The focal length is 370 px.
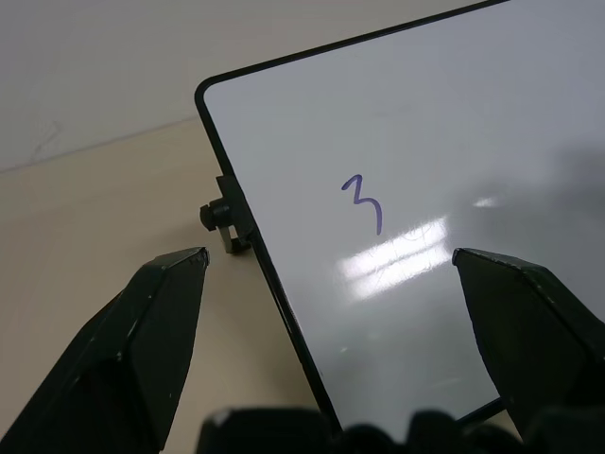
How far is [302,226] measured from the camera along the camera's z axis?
0.554 ft

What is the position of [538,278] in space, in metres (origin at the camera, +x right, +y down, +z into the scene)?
(0.047, 0.010, 0.072)

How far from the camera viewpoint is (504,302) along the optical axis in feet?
0.267

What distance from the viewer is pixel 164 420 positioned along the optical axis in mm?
72

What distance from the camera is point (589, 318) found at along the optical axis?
0.065m

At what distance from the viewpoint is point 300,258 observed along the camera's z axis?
0.164 m

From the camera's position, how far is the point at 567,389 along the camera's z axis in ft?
0.211

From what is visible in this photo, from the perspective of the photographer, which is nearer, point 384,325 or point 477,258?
point 477,258

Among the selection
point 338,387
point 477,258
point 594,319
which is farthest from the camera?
point 338,387

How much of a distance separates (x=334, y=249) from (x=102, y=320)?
113mm

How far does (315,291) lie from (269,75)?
117mm

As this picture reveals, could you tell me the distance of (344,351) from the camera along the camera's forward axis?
0.494 feet

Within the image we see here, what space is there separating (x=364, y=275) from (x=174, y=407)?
10.3cm

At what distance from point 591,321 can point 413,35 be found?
7.76 inches

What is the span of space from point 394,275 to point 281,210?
5.9cm

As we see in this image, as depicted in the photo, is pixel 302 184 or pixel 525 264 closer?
pixel 525 264

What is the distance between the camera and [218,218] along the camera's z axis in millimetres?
175

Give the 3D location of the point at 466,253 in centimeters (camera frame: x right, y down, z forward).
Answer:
(4.4, 0.6, 9.9)

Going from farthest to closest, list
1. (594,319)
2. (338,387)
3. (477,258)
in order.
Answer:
(338,387), (477,258), (594,319)

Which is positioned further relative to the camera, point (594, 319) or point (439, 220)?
point (439, 220)

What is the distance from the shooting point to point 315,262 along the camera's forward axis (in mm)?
164

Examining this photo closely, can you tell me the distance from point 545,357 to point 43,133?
47.8 cm

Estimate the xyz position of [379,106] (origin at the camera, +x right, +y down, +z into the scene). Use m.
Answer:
(0.041, -0.065, 0.195)
